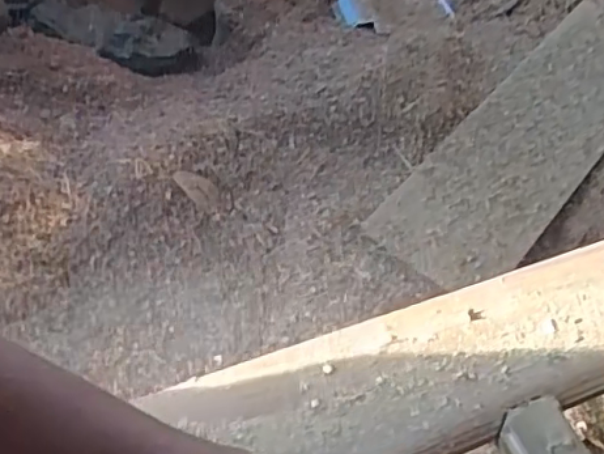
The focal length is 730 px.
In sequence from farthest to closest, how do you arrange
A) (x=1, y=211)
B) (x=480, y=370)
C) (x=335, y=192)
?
(x=335, y=192) → (x=1, y=211) → (x=480, y=370)

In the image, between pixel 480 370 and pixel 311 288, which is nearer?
pixel 480 370

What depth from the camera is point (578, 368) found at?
21.21 inches

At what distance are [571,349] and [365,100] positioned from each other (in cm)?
52.7

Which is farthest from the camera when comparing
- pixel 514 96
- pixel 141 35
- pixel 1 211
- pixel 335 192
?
pixel 141 35

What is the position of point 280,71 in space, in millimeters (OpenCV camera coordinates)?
(-31, -225, 1047)

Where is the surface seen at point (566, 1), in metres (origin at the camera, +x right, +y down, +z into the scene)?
(0.466, -0.395, 1.264)

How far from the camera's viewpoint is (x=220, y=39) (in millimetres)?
1320

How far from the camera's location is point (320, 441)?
48.6cm

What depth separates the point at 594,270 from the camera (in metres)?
0.60

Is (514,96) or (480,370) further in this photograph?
(514,96)

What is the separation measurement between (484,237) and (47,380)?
28.38 inches

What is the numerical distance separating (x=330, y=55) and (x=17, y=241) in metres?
0.50

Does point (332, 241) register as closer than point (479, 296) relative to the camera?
No

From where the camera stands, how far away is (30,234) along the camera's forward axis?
86.8cm

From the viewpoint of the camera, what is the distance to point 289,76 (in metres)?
1.02

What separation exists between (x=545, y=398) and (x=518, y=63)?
0.76 metres

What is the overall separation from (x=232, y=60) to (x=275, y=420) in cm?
79.6

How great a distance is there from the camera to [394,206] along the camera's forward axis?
0.94m

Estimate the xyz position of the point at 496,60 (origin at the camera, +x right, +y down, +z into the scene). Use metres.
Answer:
(0.315, -0.270, 1.172)

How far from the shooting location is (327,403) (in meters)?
0.51

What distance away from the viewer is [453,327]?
1.809 ft

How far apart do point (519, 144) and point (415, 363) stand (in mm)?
586
